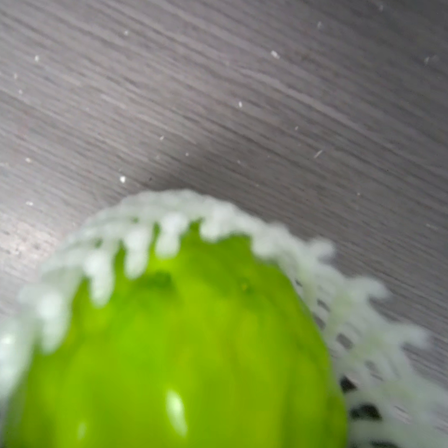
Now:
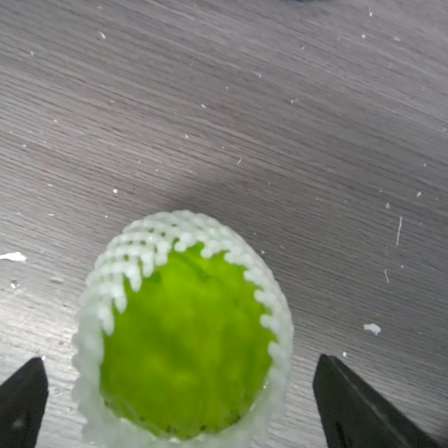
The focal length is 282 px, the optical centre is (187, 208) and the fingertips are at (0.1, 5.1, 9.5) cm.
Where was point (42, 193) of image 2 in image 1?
[17, 171]
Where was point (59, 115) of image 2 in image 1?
[42, 49]
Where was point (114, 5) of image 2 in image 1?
out of view
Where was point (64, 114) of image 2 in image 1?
[50, 48]
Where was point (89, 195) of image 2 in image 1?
[85, 182]
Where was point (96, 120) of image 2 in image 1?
[99, 63]
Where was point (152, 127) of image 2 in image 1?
[187, 83]
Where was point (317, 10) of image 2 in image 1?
out of view
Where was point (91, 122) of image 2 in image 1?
[92, 65]
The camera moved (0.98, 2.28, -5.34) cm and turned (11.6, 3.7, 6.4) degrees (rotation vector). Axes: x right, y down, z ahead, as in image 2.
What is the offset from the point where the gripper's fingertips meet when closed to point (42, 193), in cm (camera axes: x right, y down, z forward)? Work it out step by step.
In image 1: (17, 171)
Lens distortion: small
With the camera's turn undone = (17, 171) rotated by (-11.6, -3.7, -6.4) degrees = (-9, 249)
Shift in y = 249 - 193 = 56 px
Pixels from centre = 249 - 208 = 41 px
Depth = (focal length * move down - pixels from centre * move ahead) / shift = (282 * 2.28 - 41 * (-5.34)) / 56 = (642.96 - (-218.94)) / 56 = 861.9 / 56 = 15.4 cm
Right of the camera = (x - centre x) * depth / focal length = (42 - 187) * 15.4 / 282 = -7.9 cm
Down from the camera = (y - centre y) * depth / focal length = (193 - 208) * 15.4 / 282 = -0.8 cm
From the fingertips = (right, down, depth) - fingertips = (-7.9, -0.8, 15.4) - (0.1, 5.1, 9.5) = (-8.0, -5.9, 5.9) cm
Between the fingers? no
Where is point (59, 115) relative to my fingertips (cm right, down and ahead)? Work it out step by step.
In image 1: (42, 49)
Lens distortion: small
With the camera's turn undone = (42, 49) rotated by (-11.6, -3.7, -6.4) degrees = (18, 130)
Shift in x = 18 - 59 = -41 px
Pixels from centre = 18 - 187 = -169 px
Depth = (focal length * move right - pixels from centre * move ahead) / shift = (282 * 0.98 - (-169) * (-5.34)) / (-41) = (276.36 - 902.46) / (-41) = -626.1 / (-41) = 15.3 cm
Right of the camera: about -7.0 cm
Down from the camera: about -4.7 cm
From the fingertips = (right, down, depth) - fingertips = (-7.0, -4.7, 15.3) - (0.1, 5.1, 9.5) = (-7.1, -9.8, 5.8) cm
Between the fingers? no
